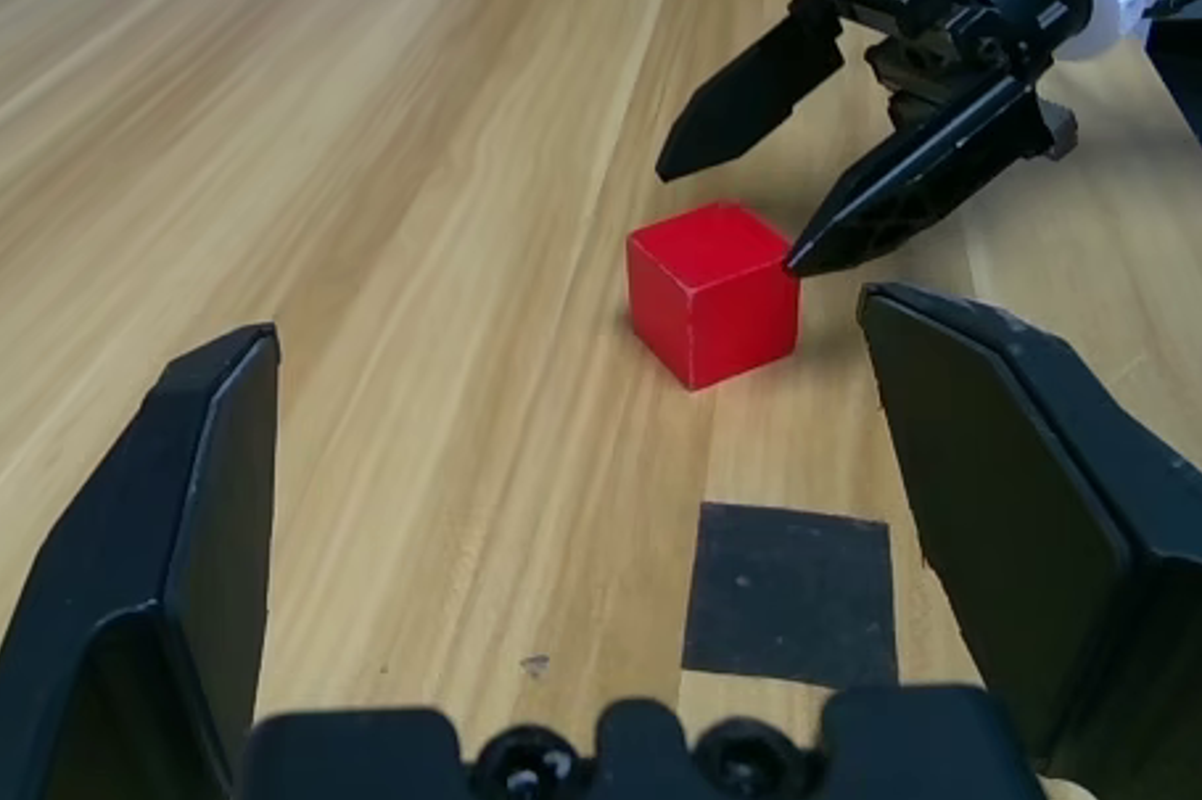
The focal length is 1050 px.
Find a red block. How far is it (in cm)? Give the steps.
Location: (717, 304)
Edges: (688, 216), (739, 371)
Apparent span = √((739 - 688)² + (371 - 216)²) = 163 px
Physical span ≈ 5.2 cm
Distance = focal length × physical span / apparent span = 1050 × 5.2 / 163 = 33.5 cm
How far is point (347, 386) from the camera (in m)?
0.354
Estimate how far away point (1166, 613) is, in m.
0.073
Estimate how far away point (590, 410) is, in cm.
32.8
